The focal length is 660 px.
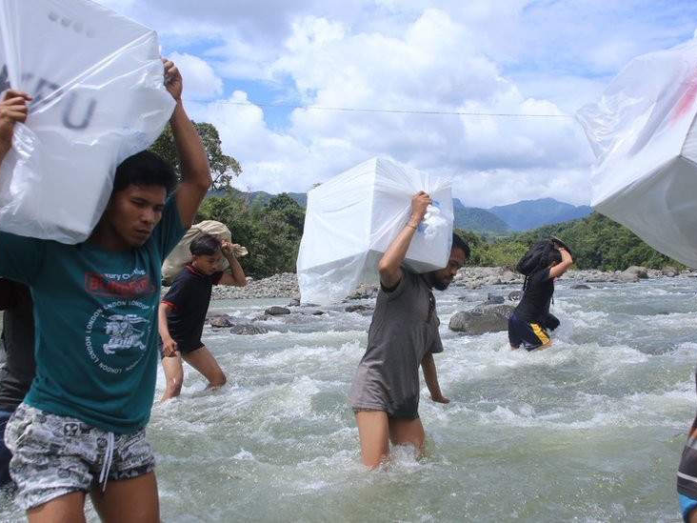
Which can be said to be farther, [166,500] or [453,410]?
[453,410]

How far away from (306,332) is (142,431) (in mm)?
11510

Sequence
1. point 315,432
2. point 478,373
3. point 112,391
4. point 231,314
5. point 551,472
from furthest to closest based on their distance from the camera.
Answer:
1. point 231,314
2. point 478,373
3. point 315,432
4. point 551,472
5. point 112,391

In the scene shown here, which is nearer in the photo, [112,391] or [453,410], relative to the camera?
[112,391]

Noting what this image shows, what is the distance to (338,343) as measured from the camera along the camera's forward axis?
12.0 m

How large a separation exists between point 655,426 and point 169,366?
4.18 metres

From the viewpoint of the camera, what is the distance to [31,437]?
6.85ft

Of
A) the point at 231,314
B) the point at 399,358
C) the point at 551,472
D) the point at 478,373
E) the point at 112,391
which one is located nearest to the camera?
the point at 112,391

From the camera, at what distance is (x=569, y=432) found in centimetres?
526

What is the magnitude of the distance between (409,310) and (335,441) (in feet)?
6.91

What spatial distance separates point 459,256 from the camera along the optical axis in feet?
12.3

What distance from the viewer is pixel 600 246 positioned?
198 feet

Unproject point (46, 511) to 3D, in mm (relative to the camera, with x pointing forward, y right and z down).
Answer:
(2018, -896, 741)

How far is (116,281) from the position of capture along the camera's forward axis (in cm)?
222

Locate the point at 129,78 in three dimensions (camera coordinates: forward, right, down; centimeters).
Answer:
(222, -72, -60)

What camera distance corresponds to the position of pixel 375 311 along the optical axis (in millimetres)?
3796

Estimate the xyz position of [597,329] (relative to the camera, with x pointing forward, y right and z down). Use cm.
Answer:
(1342, 513, 139)

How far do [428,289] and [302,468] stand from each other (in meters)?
1.67

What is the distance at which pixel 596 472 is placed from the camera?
4236mm

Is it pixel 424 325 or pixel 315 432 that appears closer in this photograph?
pixel 424 325

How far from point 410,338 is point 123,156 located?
188cm

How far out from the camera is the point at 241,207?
35.8m

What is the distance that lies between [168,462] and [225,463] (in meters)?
0.42
